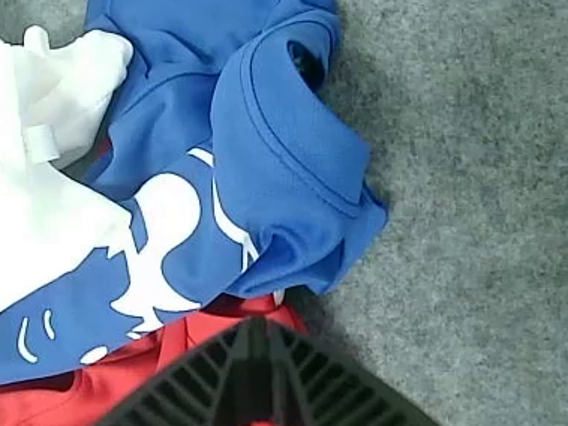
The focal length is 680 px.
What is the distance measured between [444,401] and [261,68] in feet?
0.507

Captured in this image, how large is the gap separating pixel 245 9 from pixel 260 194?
4.11 inches

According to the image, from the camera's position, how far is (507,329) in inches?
10.93

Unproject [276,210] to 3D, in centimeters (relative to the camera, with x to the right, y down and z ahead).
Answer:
(-0.3, -0.1, 24.1)

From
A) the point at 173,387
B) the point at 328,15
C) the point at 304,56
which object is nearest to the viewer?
the point at 173,387

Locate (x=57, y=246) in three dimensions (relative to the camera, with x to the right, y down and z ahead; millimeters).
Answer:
(-82, 12, 249)

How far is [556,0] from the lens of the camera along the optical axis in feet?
0.942

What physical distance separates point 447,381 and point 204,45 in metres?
0.179

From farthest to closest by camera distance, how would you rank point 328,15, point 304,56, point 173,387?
1. point 328,15
2. point 304,56
3. point 173,387

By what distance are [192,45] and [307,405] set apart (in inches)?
8.91

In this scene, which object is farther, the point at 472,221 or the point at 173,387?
the point at 472,221

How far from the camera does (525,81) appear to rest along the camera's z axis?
286 millimetres

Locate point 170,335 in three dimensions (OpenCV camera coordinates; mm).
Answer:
(-45, 48, 266)

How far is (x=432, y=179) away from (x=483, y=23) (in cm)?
7.1

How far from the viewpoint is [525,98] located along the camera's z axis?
285 millimetres

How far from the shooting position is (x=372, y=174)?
0.294m

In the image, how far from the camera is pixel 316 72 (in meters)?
0.272

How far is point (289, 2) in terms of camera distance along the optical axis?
0.289 metres

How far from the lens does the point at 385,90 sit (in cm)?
29.7

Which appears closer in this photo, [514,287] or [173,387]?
[173,387]

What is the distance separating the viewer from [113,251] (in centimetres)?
26.1

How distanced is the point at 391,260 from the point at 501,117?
3.01 inches
